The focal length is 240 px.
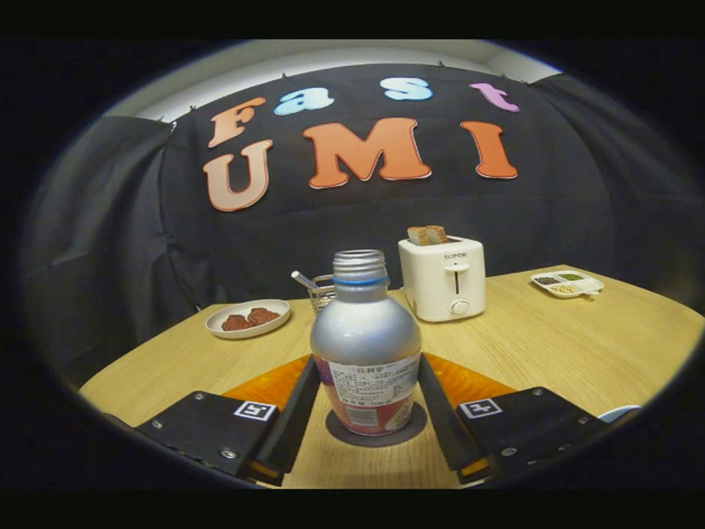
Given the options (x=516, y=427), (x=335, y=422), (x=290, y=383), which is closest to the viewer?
(x=516, y=427)

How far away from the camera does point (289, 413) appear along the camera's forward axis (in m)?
0.08

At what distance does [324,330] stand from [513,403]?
96 mm

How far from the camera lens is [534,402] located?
0.06 m

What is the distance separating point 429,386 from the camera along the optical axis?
10.4cm

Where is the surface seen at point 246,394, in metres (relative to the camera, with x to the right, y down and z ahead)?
(-0.049, 0.067, 0.087)

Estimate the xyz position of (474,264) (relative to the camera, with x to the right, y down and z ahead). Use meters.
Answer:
(0.184, -0.001, 0.330)

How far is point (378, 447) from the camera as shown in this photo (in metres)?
0.14

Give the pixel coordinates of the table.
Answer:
[546, 345]

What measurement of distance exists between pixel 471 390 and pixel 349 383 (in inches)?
2.44

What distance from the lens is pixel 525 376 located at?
0.19 metres

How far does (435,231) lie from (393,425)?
353 mm

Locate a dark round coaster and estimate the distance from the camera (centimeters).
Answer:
(377,440), 14.0 centimeters

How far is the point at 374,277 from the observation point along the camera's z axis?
4.55 inches

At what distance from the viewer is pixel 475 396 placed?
7.9cm

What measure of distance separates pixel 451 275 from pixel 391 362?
0.26 m

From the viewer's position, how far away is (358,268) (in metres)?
0.11

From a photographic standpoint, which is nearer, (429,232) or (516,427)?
(516,427)

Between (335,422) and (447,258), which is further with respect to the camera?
(447,258)
